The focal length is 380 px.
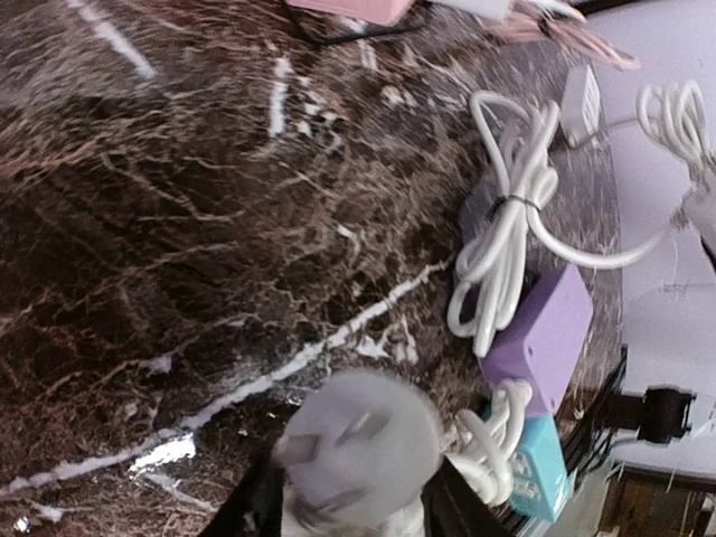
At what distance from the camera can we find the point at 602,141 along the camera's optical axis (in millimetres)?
521

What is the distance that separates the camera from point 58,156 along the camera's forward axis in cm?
9.4

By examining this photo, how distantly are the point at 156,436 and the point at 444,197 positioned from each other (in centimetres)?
18.9

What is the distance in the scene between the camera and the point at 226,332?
0.437ft

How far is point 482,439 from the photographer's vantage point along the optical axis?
0.16 metres

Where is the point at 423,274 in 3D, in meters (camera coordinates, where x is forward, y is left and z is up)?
(0.203, -0.040, -0.002)

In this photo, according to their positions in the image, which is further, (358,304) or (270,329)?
(358,304)

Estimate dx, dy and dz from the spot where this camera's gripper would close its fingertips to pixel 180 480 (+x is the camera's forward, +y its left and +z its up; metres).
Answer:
(0.025, 0.064, -0.023)

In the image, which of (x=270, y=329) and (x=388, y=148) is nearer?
(x=270, y=329)

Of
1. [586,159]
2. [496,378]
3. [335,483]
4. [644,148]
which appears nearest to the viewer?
[335,483]

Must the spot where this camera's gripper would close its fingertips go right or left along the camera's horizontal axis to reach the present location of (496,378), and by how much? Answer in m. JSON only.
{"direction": "right", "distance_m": 0.082}

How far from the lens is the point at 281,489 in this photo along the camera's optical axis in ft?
0.29

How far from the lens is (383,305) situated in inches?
7.22

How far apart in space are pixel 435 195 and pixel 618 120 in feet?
2.20

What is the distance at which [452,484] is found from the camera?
74 millimetres

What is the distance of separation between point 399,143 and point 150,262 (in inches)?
5.34

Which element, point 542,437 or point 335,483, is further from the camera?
point 542,437

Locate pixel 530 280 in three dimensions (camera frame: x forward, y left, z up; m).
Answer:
(0.291, -0.149, -0.008)

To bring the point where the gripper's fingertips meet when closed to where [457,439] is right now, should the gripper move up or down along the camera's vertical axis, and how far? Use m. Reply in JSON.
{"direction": "down", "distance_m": 0.048}

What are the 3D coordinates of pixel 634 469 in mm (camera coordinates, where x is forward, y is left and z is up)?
(604, -634, -440)

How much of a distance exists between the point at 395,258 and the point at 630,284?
2.301 ft

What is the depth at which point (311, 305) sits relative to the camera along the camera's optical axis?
15.7cm

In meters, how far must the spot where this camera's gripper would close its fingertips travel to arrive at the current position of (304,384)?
0.07

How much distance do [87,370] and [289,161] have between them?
0.357 ft

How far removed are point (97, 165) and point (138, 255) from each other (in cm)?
3.3

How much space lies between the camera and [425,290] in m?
0.20

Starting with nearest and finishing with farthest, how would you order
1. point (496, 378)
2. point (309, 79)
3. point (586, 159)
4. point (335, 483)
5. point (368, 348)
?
point (335, 483)
point (309, 79)
point (368, 348)
point (496, 378)
point (586, 159)
